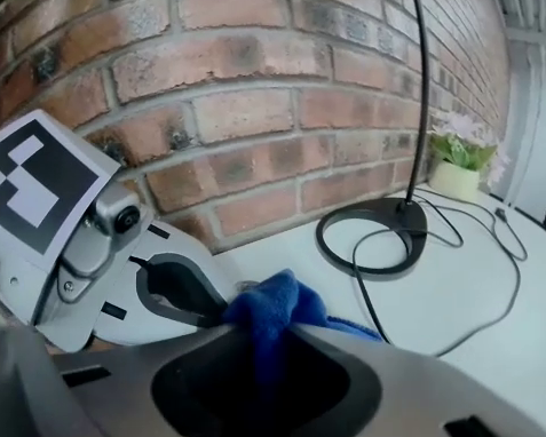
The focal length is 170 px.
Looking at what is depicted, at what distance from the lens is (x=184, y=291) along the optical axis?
0.394 feet

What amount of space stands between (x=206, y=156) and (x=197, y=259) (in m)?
0.114

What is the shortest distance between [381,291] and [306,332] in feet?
0.398

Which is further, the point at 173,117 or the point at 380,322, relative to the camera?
the point at 173,117

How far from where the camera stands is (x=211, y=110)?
15.8 centimetres

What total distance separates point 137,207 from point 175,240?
0.138ft

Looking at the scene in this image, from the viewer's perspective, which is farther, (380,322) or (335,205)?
(335,205)

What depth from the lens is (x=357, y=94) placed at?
21.1cm

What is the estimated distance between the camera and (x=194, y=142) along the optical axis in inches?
6.53

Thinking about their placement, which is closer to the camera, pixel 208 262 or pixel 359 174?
pixel 208 262

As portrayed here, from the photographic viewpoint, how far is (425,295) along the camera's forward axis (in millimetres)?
137

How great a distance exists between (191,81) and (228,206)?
144 millimetres

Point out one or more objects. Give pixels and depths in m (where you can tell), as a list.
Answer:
- potted plant [457, 176]
- cloth [268, 307]: 0.090 m

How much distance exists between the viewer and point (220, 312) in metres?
0.115

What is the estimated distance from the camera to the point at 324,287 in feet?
0.555

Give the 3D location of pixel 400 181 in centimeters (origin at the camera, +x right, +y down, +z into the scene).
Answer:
(29.0, -9.0, 34.3)

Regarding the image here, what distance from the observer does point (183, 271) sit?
0.116m

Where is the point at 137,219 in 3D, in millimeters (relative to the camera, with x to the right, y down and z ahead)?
(-80, -1, 87)
